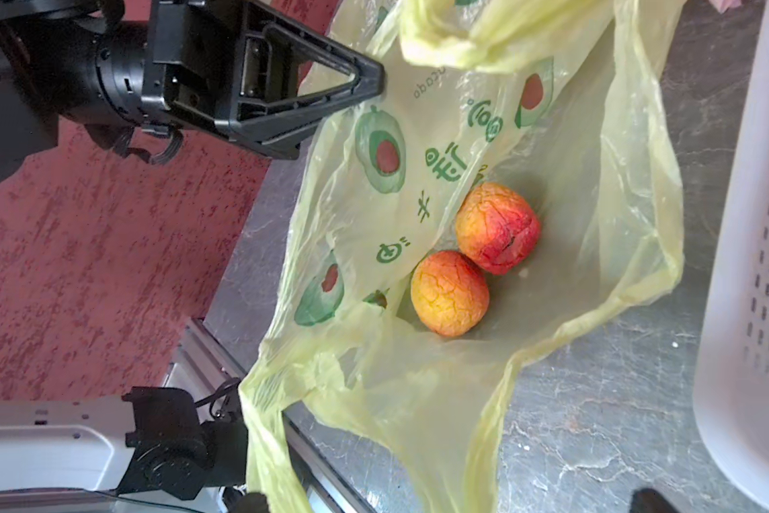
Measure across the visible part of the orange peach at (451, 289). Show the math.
Actual size ≈ 6.0 cm
Opposite edges: (421, 320), (475, 266)
Apparent size = √((475 − 421)² + (320 − 266)²) = 76 px
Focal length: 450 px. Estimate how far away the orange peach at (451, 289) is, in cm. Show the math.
Distance from the camera = focal length × actual size / apparent size = 450 × 6.0 / 76 = 35.5 cm
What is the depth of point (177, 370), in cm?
72.4
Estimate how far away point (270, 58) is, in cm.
24.2
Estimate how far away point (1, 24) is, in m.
0.230
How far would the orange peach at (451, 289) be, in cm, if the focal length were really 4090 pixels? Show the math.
Distance from the camera = focal length × actual size / apparent size = 4090 × 6.0 / 76 = 322.9 cm
